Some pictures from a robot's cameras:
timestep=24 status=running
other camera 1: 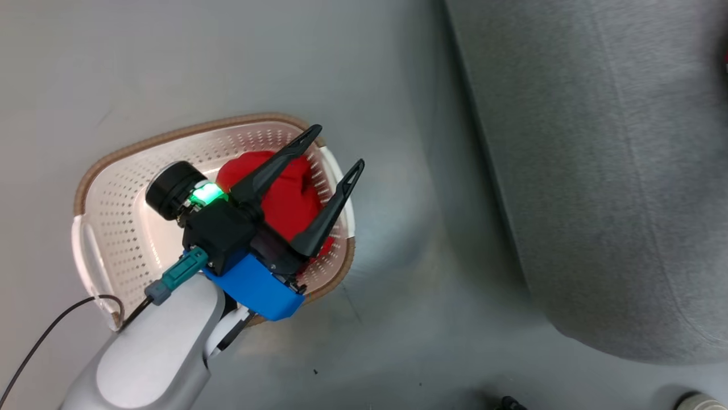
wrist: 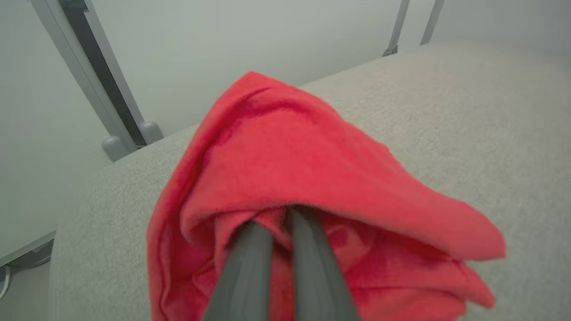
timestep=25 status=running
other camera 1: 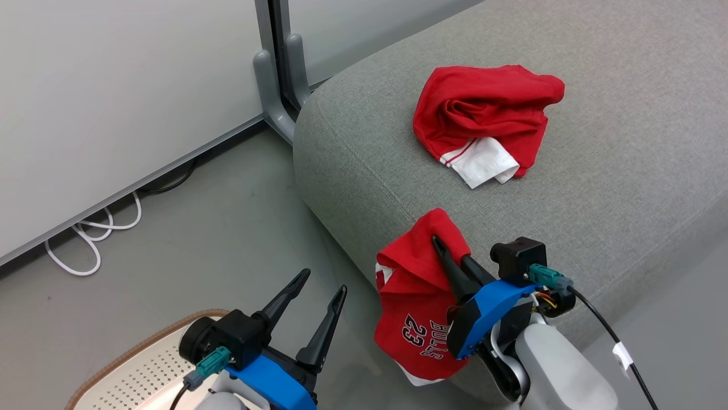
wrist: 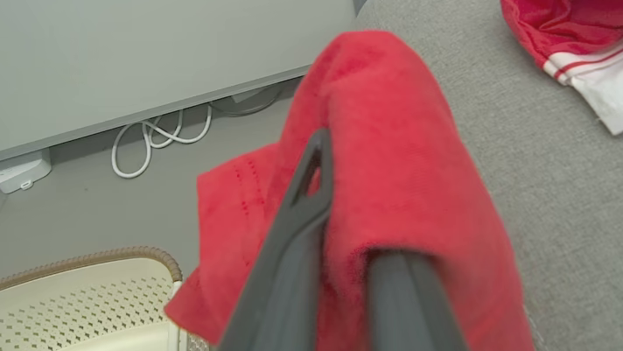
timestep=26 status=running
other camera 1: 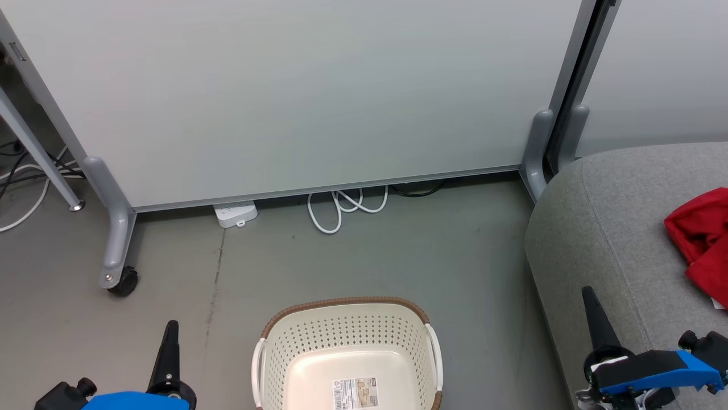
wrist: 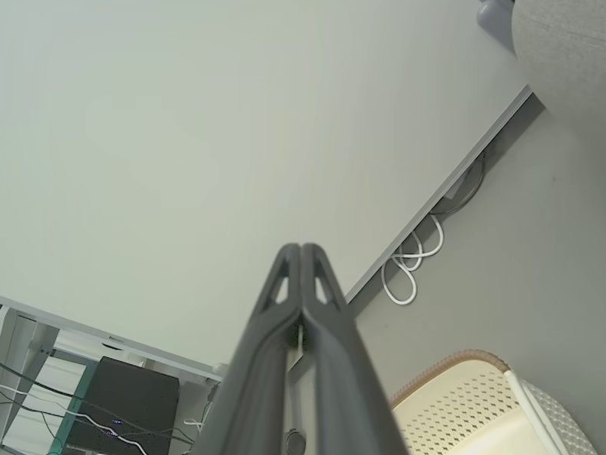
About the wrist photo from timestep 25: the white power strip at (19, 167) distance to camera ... 84.3 cm
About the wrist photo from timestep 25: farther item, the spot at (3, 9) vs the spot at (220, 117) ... the spot at (220, 117)
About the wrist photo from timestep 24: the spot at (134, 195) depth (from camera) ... 20.0 cm
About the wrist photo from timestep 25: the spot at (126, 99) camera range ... 77.7 cm
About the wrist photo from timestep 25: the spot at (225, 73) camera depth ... 77.6 cm
